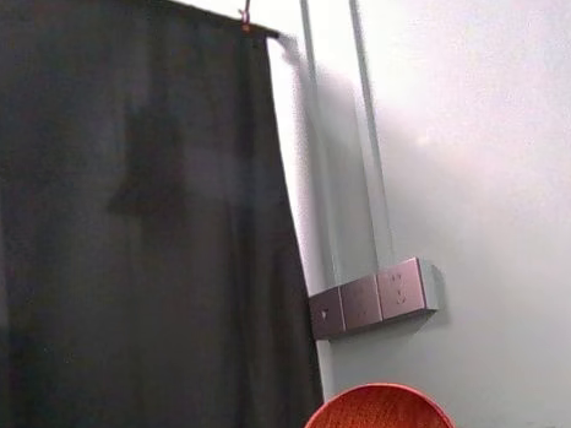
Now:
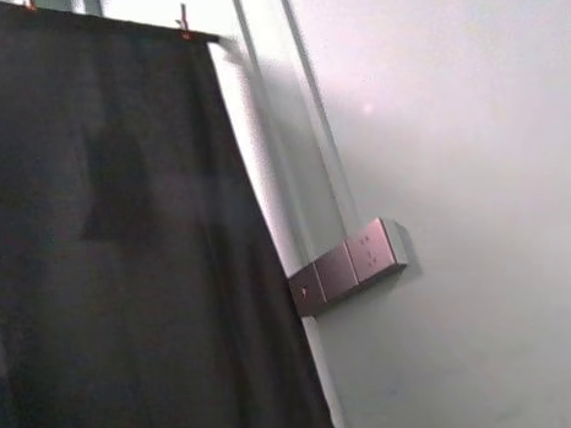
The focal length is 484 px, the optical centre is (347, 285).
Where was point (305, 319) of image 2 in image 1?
[320, 342]
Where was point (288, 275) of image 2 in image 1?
[310, 294]
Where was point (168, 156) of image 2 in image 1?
[208, 151]
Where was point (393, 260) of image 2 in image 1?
[423, 304]
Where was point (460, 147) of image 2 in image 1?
[514, 202]
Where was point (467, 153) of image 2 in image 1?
[521, 210]
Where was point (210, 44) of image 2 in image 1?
[268, 39]
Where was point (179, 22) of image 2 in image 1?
[241, 13]
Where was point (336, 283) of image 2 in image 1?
[358, 314]
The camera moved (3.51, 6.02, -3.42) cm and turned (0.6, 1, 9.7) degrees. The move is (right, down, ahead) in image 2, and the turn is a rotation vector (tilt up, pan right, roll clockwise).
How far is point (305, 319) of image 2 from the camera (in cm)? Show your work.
In image 1: (320, 342)
Lens distortion: small
Corrected for the turn = (320, 342) rotated by (-0.6, -1, -9.7) degrees = (322, 352)
Disparity in y = 352 - 319 = 33 px
Pixels from centre = 352 - 285 = 67 px
Depth = (focal length * move down - pixels from centre * move ahead) / disparity = (484 * 6.02 - 67 * (-3.42)) / 33 = (2913.68 - (-229.14)) / 33 = 3142.82 / 33 = 95.2 cm
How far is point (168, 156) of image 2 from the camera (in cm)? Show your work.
In image 1: (208, 151)
Lens distortion: small
Corrected for the turn = (208, 151) rotated by (-0.6, -1, -9.7) degrees = (179, 182)
Disparity in y = 182 - 156 = 26 px
Pixels from centre = 182 - 285 = -103 px
Depth = (focal length * move down - pixels from centre * move ahead) / disparity = (484 * 6.02 - (-103) * (-3.42)) / 26 = (2913.68 - 352.26) / 26 = 2561.42 / 26 = 98.5 cm
